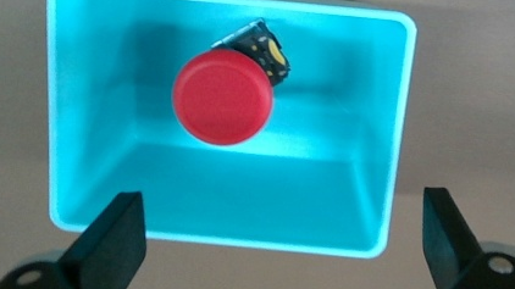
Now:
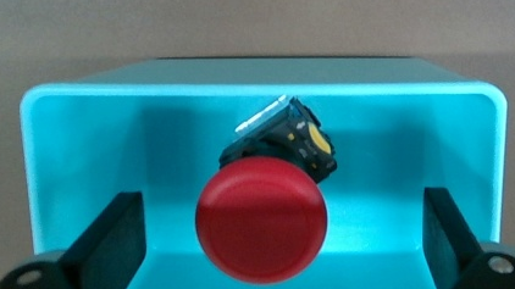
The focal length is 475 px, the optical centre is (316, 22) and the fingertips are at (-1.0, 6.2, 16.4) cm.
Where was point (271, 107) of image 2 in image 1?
[242, 30]
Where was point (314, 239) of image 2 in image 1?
[261, 115]
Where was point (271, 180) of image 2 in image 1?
[232, 66]
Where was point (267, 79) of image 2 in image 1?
out of view
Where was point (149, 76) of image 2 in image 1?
out of view
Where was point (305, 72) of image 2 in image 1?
out of view
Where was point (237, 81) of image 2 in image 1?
out of view
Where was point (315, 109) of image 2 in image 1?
[277, 34]
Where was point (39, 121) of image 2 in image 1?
[60, 10]
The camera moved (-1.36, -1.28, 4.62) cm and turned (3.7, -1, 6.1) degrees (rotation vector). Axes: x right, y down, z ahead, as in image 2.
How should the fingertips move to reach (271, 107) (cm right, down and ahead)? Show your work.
Match in image 1: (242, 30)
Lens distortion: small
With the camera's turn undone = (242, 30) rotated by (-3.7, 1, -6.1) degrees = (253, 68)
Shift in y = 68 - 107 = -39 px
Pixels from centre = 68 - 22 = 46 px
Depth = (focal length * move down - pixels from centre * move ahead) / shift = (475 * (-1.28) - 46 * 4.62) / (-39) = (-608 - 212.52) / (-39) = -820.52 / (-39) = 21.0 cm
Right of the camera = (x - centre x) * depth / focal length = (271 - 316) * 21.0 / 475 = -2.0 cm
Down from the camera = (y - centre y) * depth / focal length = (107 - 22) * 21.0 / 475 = 3.8 cm
Offset = (right, down, depth) - fingertips = (-2.0, 3.8, 21.0) - (-1.0, 6.2, 16.4) = (-1.0, -2.4, 4.6) cm
Would the fingertips close on that exact spot? no
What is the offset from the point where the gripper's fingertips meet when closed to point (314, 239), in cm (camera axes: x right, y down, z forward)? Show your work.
Match in image 1: (261, 115)
Lens distortion: small
With the camera's turn undone = (261, 115) rotated by (-3.7, 1, -6.1) degrees = (281, 152)
Shift in y = 152 - 239 = -87 px
Pixels from centre = 152 - 22 = 130 px
Depth = (focal length * move down - pixels from centre * move ahead) / shift = (475 * (-1.28) - 130 * 4.62) / (-87) = (-608 - 600.6) / (-87) = -1208.6 / (-87) = 13.9 cm
Right of the camera = (x - centre x) * depth / focal length = (314 - 316) * 13.9 / 475 = -0.1 cm
Down from the camera = (y - centre y) * depth / focal length = (239 - 22) * 13.9 / 475 = 6.4 cm
Offset = (right, down, depth) - fingertips = (-0.1, 6.4, 13.9) - (-1.0, 6.2, 16.4) = (0.9, 0.2, -2.5) cm
Would the fingertips close on that exact spot? maybe
